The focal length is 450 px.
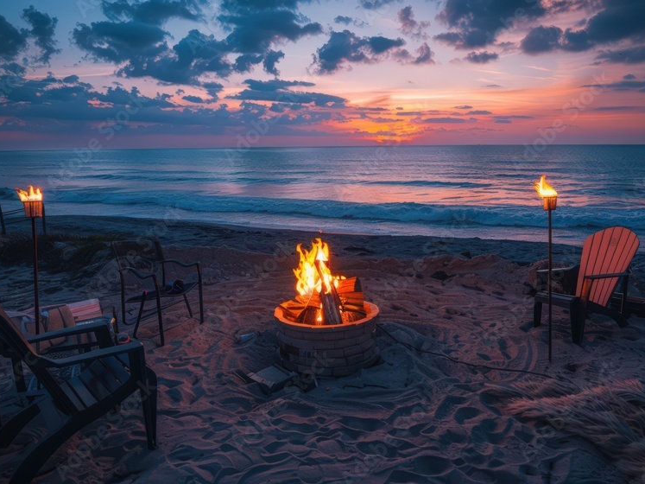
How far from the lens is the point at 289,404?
3380 millimetres

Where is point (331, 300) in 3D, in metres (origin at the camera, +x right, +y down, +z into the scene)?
(0.08, 0.51, 3.92)

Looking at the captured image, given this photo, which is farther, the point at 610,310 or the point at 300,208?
the point at 300,208

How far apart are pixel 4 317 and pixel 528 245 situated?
1077 centimetres

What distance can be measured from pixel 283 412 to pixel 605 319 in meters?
3.95

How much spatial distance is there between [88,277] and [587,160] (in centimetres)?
5214

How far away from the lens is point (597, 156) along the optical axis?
53779mm

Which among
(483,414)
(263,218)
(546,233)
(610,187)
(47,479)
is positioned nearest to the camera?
(47,479)

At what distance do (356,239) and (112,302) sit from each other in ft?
22.3

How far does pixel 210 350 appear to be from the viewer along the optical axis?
439 centimetres

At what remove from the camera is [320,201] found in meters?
21.0

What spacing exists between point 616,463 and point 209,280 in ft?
18.7

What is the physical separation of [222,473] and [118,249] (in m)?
6.21

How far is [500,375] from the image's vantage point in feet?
12.6

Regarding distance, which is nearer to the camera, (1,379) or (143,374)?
(143,374)

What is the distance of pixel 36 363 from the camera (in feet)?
7.75

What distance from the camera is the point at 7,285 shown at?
6698 millimetres

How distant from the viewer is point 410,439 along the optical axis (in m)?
2.92

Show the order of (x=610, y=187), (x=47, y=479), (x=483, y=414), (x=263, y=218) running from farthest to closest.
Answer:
(x=610, y=187)
(x=263, y=218)
(x=483, y=414)
(x=47, y=479)

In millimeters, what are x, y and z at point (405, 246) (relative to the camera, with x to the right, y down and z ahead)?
(1974, 113, 10748)

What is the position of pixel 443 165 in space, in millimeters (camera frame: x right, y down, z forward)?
(12216, -7721, 45598)

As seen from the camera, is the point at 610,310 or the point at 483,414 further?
the point at 610,310

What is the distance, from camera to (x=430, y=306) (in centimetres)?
572
